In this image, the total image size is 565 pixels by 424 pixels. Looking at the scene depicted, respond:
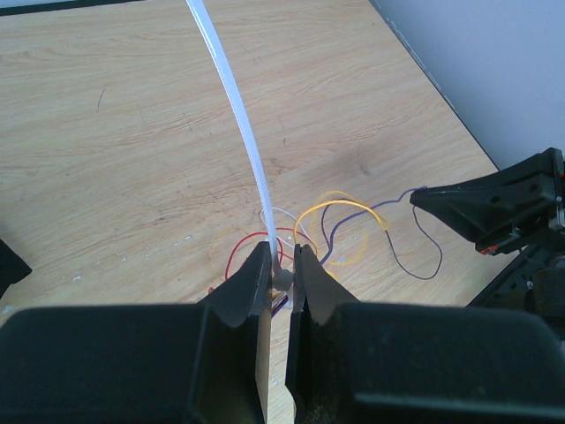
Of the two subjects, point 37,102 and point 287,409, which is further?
point 37,102

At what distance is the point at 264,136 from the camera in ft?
1.801

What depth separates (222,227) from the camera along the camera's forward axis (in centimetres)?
47.0

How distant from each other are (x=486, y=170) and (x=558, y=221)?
46.6 centimetres

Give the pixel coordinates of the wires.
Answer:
[353, 215]

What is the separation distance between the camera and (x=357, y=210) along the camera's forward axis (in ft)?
1.823

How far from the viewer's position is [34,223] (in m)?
0.396

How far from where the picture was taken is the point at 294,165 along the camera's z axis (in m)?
0.548

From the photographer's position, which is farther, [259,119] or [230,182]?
[259,119]

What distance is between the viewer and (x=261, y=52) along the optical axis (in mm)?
615

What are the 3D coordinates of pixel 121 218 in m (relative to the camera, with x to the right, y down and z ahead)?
(-0.202, 0.007, 0.430)

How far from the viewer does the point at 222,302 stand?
0.082 metres

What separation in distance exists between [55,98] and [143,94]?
0.370 ft

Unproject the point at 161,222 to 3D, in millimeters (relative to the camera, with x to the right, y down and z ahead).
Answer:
(-157, 12, 445)

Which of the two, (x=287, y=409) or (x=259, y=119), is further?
(x=259, y=119)

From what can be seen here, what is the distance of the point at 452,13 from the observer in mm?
723

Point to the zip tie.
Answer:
(240,119)

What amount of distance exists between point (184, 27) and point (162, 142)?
230 mm

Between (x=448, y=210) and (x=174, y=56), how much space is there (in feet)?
1.525
